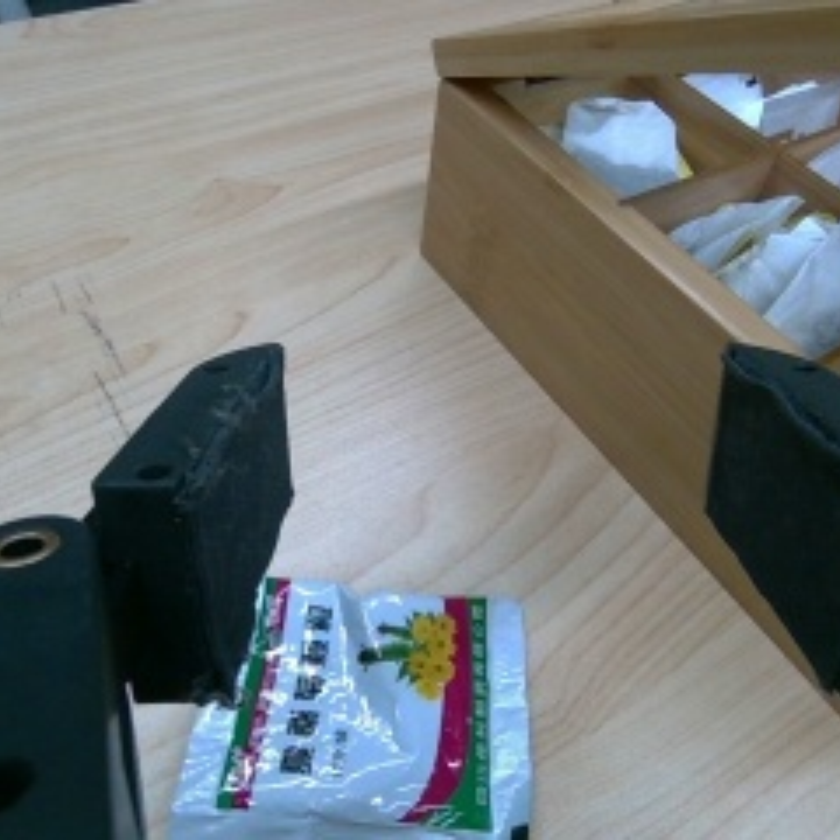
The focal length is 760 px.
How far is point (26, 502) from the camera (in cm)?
21.8
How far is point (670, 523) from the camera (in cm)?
23.5
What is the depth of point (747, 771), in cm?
19.5
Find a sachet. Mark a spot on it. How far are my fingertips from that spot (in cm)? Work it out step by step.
Where the fingertips would meet: at (485, 387), depth ≈ 10.8 cm
Sachet: at (358, 712), depth ≈ 18.3 cm
Ahead = object depth − fingertip depth = 18.3 − 10.8 = 7.5 cm
Right of the fingertips ≈ -2.7 cm
Down from the fingertips ≈ 7.5 cm
Straight-line distance = √(ahead² + right² + down²) = √(7.5² + (-2.7)² + 7.5²) = 10.9 cm
